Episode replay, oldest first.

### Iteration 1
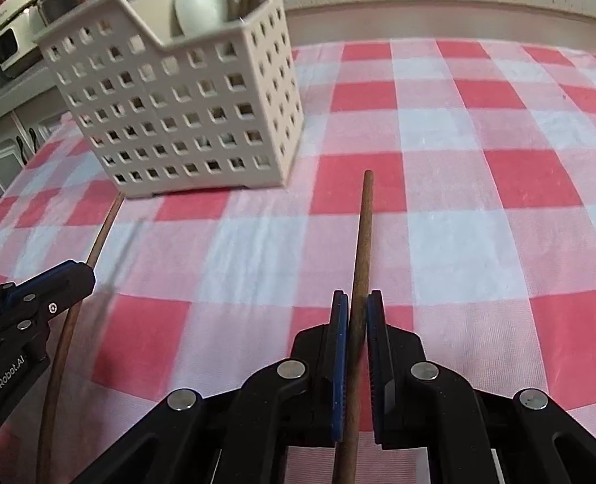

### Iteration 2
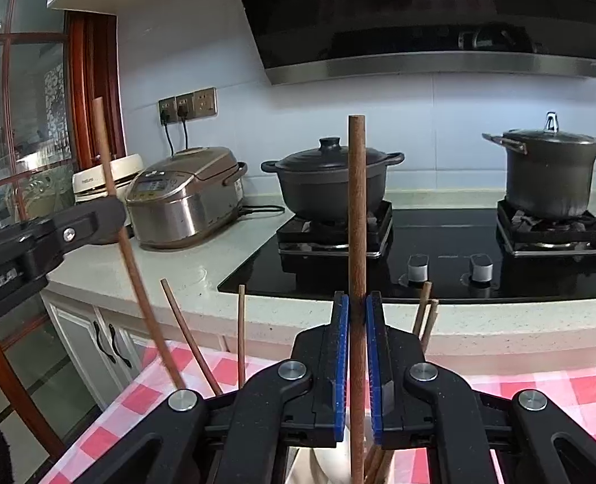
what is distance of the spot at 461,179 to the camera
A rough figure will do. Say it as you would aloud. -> eighty-nine centimetres
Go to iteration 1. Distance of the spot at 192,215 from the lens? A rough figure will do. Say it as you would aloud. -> twenty-two centimetres
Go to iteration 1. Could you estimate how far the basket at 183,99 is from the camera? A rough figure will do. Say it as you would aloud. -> eighteen centimetres
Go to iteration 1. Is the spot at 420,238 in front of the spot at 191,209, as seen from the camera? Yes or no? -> yes
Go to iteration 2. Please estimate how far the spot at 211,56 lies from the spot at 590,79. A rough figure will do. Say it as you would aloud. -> one hundred seventeen centimetres
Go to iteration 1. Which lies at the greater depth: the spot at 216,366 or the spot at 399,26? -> the spot at 399,26
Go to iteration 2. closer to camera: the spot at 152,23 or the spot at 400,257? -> the spot at 400,257
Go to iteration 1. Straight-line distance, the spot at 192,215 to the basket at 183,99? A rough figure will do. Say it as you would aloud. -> eight centimetres
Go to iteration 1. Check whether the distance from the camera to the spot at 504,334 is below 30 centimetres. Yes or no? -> yes
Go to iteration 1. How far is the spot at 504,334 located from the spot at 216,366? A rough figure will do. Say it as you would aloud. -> thirteen centimetres
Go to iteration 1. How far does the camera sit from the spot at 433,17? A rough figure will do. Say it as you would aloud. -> thirty-three centimetres
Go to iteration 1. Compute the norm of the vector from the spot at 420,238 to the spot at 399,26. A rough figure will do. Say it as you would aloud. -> thirty-two centimetres
